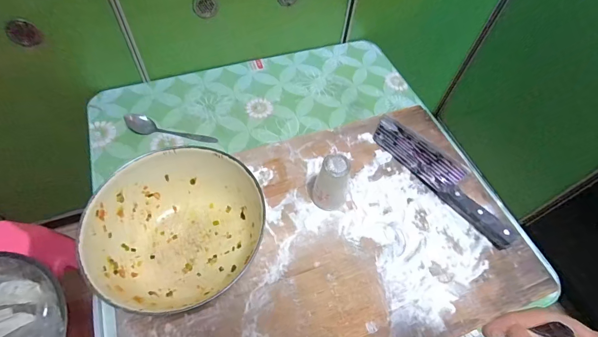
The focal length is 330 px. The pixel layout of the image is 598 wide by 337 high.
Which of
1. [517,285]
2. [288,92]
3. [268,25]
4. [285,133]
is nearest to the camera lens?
[517,285]

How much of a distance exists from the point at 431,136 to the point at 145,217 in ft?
1.563

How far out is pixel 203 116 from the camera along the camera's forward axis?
24.08 inches

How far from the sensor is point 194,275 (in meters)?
0.434

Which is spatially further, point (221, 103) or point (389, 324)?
point (221, 103)

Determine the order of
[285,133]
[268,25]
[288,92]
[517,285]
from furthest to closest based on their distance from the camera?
1. [268,25]
2. [288,92]
3. [285,133]
4. [517,285]

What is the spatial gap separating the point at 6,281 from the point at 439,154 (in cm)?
67.2

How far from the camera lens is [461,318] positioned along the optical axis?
0.425 m

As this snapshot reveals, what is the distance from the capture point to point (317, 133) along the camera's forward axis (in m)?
0.579

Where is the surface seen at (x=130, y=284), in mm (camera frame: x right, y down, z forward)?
(-201, 138, 399)

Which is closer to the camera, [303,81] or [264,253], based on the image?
[264,253]

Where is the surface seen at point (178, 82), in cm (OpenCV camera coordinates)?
(-23.7, -17.0, 65.8)

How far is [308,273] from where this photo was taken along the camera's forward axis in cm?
44.7

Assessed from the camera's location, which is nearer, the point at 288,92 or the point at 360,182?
the point at 360,182

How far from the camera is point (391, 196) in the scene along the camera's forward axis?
0.516m

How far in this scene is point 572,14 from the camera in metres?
0.761

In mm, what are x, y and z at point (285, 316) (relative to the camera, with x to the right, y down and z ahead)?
(-16, 184, 415)

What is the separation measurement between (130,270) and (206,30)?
0.622 metres

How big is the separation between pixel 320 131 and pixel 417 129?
0.171 m

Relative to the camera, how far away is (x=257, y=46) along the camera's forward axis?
2.825 feet

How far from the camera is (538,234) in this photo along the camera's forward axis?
95.8 centimetres

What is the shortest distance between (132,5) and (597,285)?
1.300m

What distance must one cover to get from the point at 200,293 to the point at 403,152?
1.240 feet
